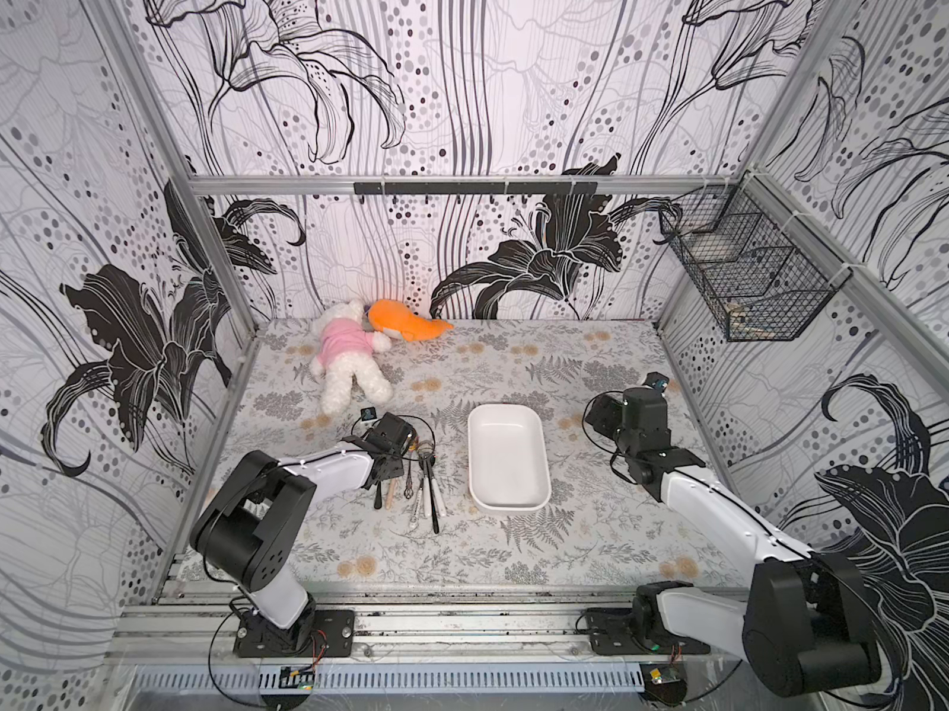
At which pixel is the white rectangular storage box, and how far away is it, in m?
(508, 468), 0.944 m
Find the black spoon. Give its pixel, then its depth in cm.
(430, 503), 90.0 cm
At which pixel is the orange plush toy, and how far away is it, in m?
(391, 316), 1.169 m
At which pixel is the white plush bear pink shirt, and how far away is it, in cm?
(346, 351), 104.9 cm
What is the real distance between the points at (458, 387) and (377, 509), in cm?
36.3
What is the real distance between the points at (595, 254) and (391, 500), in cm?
77.8
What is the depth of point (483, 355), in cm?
117.0
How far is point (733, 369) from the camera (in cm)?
99.9
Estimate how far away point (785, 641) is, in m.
0.406
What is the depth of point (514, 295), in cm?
120.6
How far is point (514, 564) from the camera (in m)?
0.829
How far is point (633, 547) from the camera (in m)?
0.847
